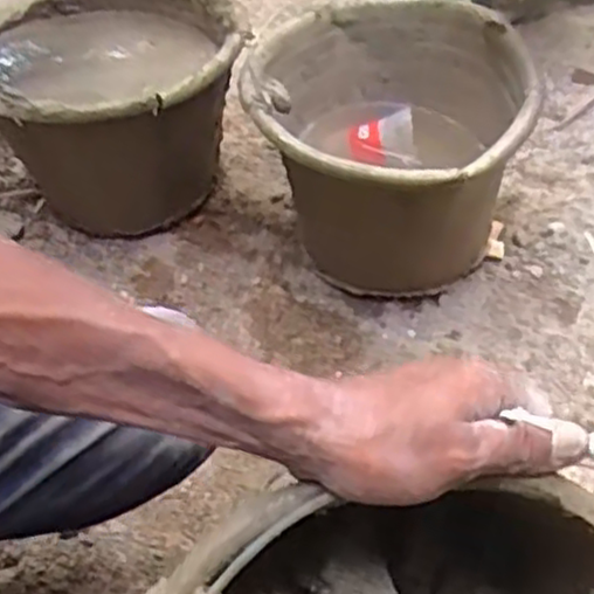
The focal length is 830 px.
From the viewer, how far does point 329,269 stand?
895mm

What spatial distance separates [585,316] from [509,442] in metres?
0.519

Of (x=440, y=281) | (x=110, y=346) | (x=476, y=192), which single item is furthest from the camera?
(x=440, y=281)

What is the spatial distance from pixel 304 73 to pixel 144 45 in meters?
0.189

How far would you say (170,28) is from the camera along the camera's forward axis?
974 mm

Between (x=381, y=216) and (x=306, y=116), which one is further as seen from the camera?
(x=306, y=116)

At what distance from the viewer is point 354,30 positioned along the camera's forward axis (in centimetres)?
92.4

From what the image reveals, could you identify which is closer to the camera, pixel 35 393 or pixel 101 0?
pixel 35 393

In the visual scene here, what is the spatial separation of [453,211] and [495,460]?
39.0 cm

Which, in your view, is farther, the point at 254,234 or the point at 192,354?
the point at 254,234

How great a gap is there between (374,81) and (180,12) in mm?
236

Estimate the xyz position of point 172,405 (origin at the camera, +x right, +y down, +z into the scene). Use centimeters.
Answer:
(-5.8, 5.1, 38.7)

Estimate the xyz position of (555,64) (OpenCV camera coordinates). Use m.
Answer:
(0.361, -0.323, 1.169)

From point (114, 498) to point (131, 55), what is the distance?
23.66 inches

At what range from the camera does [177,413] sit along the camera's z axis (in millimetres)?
389

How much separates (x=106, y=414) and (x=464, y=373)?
0.170m

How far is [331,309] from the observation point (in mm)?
895

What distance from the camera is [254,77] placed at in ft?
2.649

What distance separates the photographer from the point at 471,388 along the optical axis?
383 millimetres

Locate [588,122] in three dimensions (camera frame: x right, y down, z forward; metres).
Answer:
(0.377, -0.225, 1.078)

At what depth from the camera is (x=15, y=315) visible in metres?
0.374

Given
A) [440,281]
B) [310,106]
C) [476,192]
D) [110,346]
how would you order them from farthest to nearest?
[310,106]
[440,281]
[476,192]
[110,346]

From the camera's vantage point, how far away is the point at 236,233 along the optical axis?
0.972m
